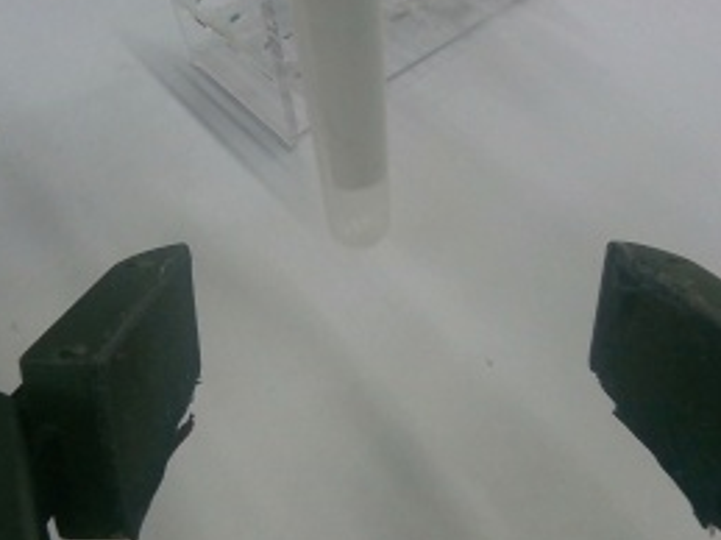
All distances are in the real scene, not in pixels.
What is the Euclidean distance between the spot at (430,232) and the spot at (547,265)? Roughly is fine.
Roughly 0.04 m.
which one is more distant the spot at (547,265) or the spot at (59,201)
The spot at (59,201) lies farther out.
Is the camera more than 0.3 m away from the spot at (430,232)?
no
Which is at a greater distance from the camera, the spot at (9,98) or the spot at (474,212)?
The spot at (9,98), by depth.
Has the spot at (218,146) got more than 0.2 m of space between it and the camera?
yes
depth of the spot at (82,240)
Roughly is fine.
Estimated at 0.22 m.
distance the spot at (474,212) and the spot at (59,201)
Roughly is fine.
About 0.16 m, straight-line.
